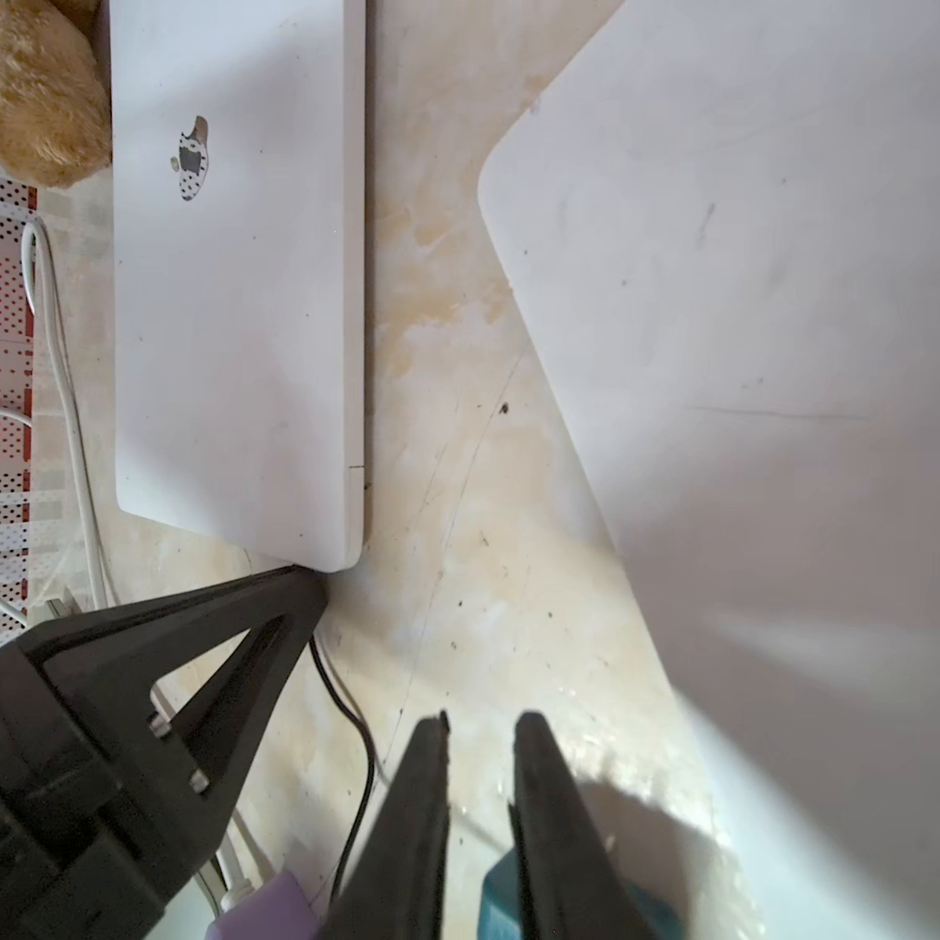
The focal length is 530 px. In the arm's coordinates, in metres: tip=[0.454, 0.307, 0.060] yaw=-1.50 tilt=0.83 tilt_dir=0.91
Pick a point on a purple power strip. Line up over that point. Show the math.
Purple power strip: pixel (261, 904)
Where the gripper would land: (595, 690)
Gap right in the picture ≈ -0.141 m
Gap up in the picture ≈ -0.107 m
Picture right, in the arm's axes = (cos(yaw), sin(yaw)) = (cos(-1.50), sin(-1.50)) = (0.071, -0.997)
Picture up, in the arm's axes = (-sin(yaw), cos(yaw)) = (0.997, 0.071)
Move = gap right × picture right + gap up × picture up = -0.141 × (0.071, -0.997) + (-0.107) × (0.997, 0.071) = (-0.117, 0.133) m
New position = tip + move = (0.454, 0.307) + (-0.117, 0.133) = (0.337, 0.440) m
Length of the move = √((-0.117)² + 0.133²) = 0.177 m
Lined up already (within 0.02 m)? 0.177 ≥ 0.02, so no
